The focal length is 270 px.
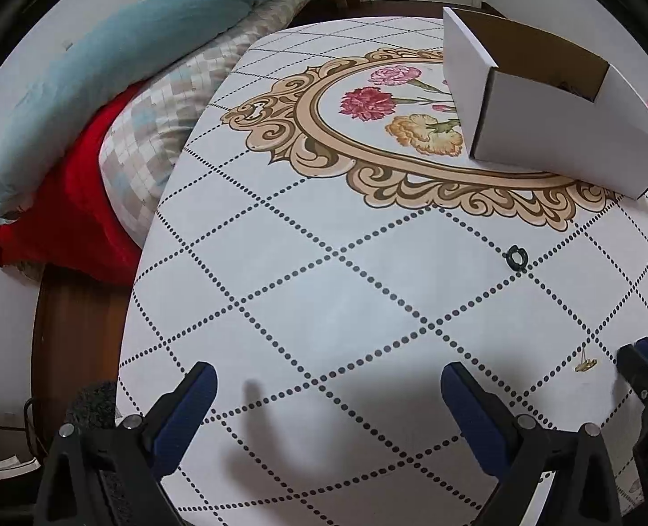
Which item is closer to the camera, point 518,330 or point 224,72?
point 518,330

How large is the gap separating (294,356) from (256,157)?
0.14 metres

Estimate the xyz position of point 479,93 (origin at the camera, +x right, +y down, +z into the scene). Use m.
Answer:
(0.082, -0.093, 0.107)

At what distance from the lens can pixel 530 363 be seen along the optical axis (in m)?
0.10

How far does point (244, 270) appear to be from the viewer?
15.4cm

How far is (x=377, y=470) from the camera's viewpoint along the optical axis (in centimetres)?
10.1

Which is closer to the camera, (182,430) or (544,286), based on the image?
(182,430)

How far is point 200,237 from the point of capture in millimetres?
172

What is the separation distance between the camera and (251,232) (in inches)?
6.40

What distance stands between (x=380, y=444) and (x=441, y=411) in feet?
0.11

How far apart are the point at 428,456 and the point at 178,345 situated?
0.15m

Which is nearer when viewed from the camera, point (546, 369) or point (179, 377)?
point (546, 369)

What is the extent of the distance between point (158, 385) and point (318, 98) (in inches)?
9.72

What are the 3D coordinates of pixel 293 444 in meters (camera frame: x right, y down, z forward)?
(-0.016, 0.090, 0.114)

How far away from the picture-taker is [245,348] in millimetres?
137

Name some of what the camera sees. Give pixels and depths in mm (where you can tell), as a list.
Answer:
- table (325,302): 137 mm
- black ring (516,258)
- white box (561,129)

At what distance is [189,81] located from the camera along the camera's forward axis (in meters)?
0.27

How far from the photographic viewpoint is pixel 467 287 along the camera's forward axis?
0.12 metres
